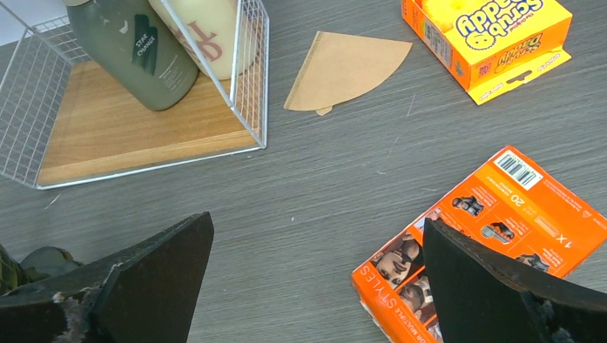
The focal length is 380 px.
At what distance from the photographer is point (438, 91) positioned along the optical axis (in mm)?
382

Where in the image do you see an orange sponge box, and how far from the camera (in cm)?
[482,25], 35.0 cm

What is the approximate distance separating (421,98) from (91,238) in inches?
15.26

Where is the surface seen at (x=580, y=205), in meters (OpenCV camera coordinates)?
(0.211, 0.025, 0.273)

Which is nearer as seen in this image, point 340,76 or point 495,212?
point 495,212

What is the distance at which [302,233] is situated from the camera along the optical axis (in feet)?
1.17

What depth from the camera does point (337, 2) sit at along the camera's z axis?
48.0 centimetres

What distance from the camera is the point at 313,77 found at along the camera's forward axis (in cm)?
43.5

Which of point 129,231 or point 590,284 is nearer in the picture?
point 590,284

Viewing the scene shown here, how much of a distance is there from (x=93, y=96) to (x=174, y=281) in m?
0.48

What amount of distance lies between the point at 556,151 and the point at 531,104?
5.4 centimetres

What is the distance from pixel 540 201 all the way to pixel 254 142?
272mm

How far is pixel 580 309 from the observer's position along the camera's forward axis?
0.193 ft

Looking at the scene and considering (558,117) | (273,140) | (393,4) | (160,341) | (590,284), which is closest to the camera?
(160,341)

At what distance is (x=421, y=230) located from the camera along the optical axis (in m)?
0.30

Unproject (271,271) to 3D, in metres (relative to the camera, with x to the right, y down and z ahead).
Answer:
(-0.029, 0.093, 0.348)

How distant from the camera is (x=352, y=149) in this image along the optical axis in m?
0.38

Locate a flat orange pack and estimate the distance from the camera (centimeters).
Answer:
(533, 215), 28.0 centimeters

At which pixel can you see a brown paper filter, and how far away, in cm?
(348, 70), 42.5 cm

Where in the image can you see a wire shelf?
(30, 123)

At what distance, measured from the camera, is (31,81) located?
0.58 metres
